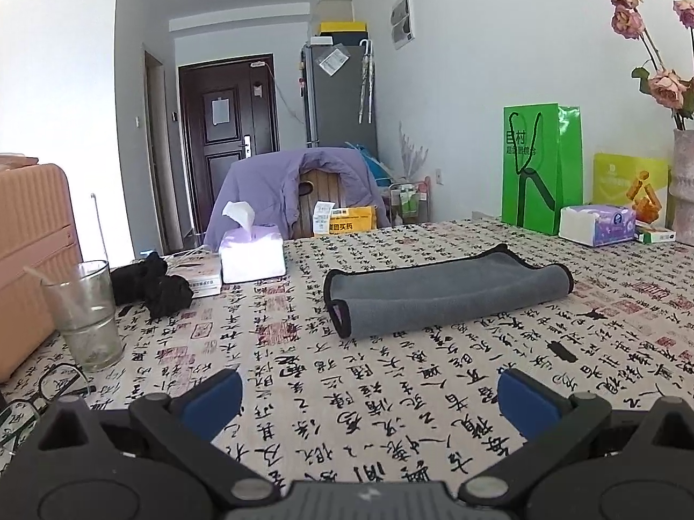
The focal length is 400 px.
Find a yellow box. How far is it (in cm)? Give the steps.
Pixel: (347, 220)
Opposite edges: (330, 221), (375, 218)
Size in the image = √((375 - 330)² + (221 - 218)²) = 45 px
Physical size ≈ 12.2 cm
Distance from the camera = focal length × physical size / size in the image = 400 × 12.2 / 45 = 108.4 cm
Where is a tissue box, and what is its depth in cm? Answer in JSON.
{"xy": [592, 225], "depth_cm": 65.5}
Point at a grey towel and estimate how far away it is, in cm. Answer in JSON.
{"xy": [377, 302], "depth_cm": 42.2}
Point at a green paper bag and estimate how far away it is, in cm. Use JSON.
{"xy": [541, 135], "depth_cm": 74.3}
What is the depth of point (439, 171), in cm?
218.8
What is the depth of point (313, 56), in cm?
293.7
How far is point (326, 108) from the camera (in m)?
3.13
